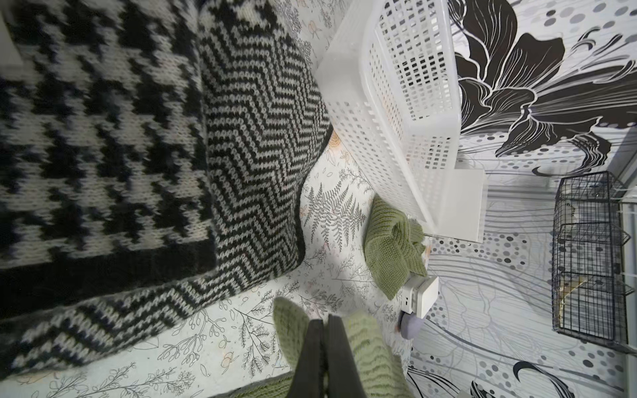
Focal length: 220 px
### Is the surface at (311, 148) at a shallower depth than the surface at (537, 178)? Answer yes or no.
yes

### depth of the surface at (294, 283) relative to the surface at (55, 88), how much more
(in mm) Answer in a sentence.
The extra depth of the surface at (294, 283) over the surface at (55, 88) is 199 millimeters.

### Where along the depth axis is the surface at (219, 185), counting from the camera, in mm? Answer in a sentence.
The surface at (219, 185) lies at roughly 154 millimeters from the camera.

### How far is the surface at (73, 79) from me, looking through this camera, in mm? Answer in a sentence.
The camera is separated from the surface at (73, 79) by 93 millimeters.

